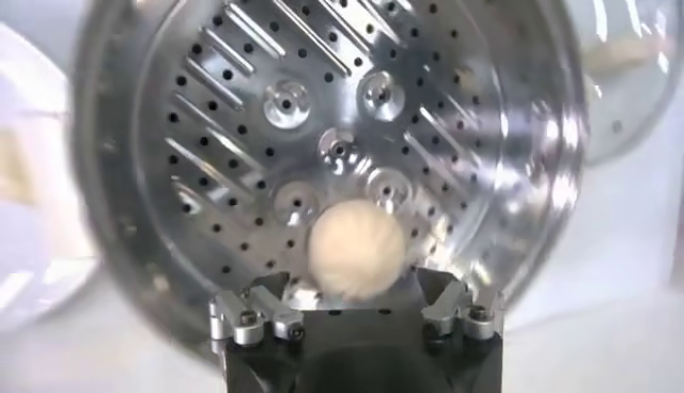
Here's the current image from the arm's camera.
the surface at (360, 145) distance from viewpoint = 27.0 cm.
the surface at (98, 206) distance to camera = 17.7 cm.
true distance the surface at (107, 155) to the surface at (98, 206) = 3.1 cm.
